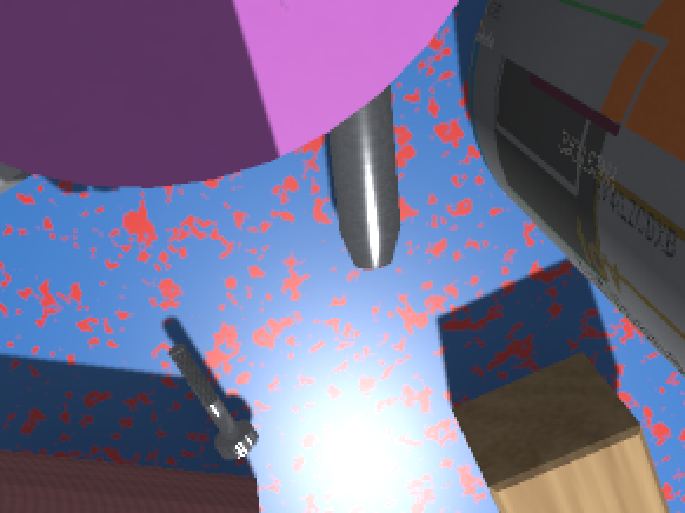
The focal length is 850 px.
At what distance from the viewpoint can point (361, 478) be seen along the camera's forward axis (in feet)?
0.67

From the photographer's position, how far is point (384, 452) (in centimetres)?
20.1

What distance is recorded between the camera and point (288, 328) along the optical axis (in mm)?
184

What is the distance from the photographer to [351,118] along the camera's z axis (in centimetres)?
15.7

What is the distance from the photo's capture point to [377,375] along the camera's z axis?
0.19 meters

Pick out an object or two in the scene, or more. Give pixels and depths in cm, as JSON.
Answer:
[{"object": "bolt", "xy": [229, 429], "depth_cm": 18.4}, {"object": "plug", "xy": [368, 182], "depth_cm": 16.1}]
